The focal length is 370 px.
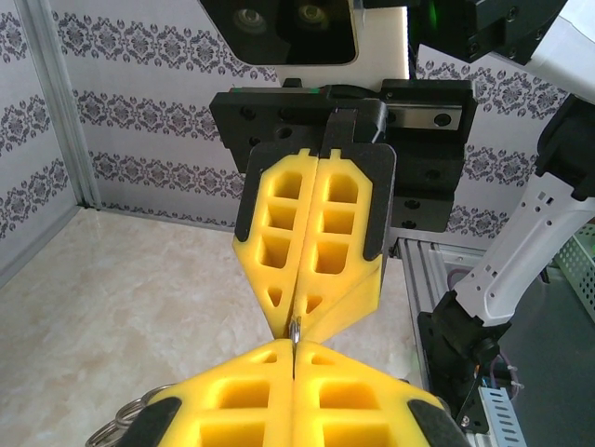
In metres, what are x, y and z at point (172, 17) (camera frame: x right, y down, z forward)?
(-0.201, -0.354, 0.613)

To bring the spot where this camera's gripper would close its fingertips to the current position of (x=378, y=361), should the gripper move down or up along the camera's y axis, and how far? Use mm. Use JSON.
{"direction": "down", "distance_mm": 176}

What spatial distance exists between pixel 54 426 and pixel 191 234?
403 mm

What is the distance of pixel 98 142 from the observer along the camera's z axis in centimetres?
77.9

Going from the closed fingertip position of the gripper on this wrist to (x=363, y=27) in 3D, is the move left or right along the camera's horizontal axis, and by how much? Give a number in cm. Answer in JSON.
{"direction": "right", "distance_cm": 2.3}

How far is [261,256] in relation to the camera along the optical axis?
0.411 feet

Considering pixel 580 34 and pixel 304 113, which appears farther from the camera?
pixel 580 34

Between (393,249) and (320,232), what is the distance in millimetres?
739

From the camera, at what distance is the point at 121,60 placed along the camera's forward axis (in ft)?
2.193

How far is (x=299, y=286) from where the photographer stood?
11.7 cm

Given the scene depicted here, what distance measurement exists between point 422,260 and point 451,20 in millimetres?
641

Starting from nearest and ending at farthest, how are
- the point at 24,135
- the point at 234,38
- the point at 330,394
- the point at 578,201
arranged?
the point at 330,394, the point at 234,38, the point at 578,201, the point at 24,135

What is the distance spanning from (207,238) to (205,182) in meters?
0.132

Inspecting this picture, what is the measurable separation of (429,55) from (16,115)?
721 millimetres

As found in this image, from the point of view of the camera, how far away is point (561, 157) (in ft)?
1.178

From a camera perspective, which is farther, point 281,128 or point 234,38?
point 281,128

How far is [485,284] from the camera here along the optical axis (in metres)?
0.451

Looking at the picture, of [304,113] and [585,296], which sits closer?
[304,113]

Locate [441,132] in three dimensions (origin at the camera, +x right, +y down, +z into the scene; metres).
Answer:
(0.059, -0.037, 0.144)

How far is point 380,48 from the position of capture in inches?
5.07

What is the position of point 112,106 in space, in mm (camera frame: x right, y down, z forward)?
(-356, -239, 725)

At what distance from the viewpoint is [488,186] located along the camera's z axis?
28.39 inches

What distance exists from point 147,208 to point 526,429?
0.832m

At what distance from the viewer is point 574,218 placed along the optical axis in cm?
36.8

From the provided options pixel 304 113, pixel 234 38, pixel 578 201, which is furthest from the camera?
pixel 578 201

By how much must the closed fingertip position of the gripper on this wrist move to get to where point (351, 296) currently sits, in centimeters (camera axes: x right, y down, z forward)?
(1.8, -1.2, 2.1)

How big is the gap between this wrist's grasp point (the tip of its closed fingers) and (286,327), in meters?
0.022
